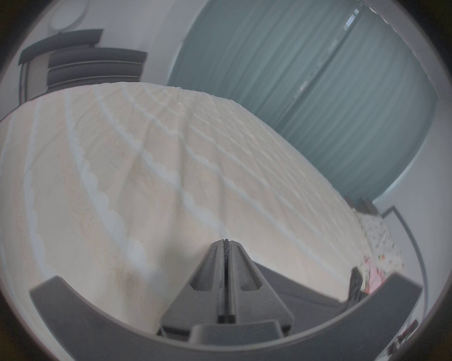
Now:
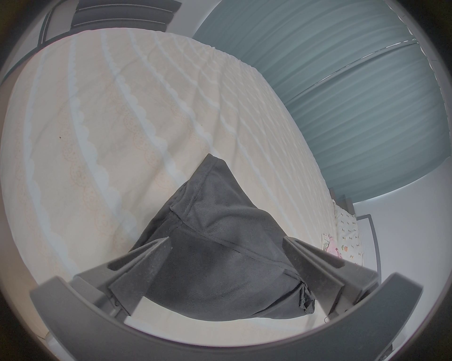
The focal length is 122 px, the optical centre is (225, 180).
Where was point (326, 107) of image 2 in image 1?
[315, 115]
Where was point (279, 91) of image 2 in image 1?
[263, 115]
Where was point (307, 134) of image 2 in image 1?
[305, 149]
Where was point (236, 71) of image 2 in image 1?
[210, 107]
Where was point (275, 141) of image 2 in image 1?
[283, 185]
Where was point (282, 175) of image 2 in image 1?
[307, 238]
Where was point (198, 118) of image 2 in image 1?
[134, 227]
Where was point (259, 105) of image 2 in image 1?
[248, 141]
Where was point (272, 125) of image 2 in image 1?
[271, 163]
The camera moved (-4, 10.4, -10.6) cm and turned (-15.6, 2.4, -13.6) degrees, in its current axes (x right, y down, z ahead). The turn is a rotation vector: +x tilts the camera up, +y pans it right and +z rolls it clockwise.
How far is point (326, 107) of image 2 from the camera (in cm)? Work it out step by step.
In image 1: (315, 115)
Lens distortion: too large to triangulate
Estimated depth ~ 94.2 cm
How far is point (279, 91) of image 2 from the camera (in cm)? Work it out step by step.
In image 1: (263, 115)
Lens distortion: too large to triangulate
Estimated depth ~ 111.6 cm
